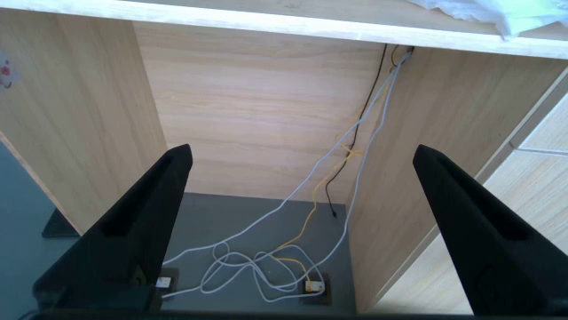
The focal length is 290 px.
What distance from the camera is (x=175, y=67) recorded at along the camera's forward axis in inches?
34.25

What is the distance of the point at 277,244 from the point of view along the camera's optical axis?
1160mm

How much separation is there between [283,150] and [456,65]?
62.7 cm

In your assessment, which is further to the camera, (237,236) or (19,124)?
(237,236)

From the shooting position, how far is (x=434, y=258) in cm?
64.9

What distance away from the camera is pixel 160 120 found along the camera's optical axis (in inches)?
39.76

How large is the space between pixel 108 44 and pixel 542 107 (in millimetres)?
832

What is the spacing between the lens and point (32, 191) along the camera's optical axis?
1.204m

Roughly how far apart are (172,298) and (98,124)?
2.087 feet

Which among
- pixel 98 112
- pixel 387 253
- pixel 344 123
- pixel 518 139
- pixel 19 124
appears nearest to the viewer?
pixel 518 139

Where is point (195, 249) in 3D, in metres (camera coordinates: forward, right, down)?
(1.131, -0.330, 0.298)

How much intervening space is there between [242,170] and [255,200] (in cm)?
16.9

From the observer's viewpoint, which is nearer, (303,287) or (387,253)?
(387,253)

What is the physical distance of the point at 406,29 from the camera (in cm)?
29.9

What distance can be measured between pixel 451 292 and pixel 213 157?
0.855 metres

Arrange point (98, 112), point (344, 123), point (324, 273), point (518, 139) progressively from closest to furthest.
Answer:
point (518, 139) → point (98, 112) → point (344, 123) → point (324, 273)

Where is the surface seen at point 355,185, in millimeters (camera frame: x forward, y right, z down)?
(1159, 274, 61)

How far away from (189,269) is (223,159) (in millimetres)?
413

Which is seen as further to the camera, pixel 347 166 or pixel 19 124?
pixel 347 166

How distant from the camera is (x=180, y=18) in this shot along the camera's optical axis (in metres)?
0.304

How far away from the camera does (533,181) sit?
453 mm

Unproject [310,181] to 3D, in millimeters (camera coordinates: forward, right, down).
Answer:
(1194, 103, 49)

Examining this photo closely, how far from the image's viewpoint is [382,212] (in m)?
0.874
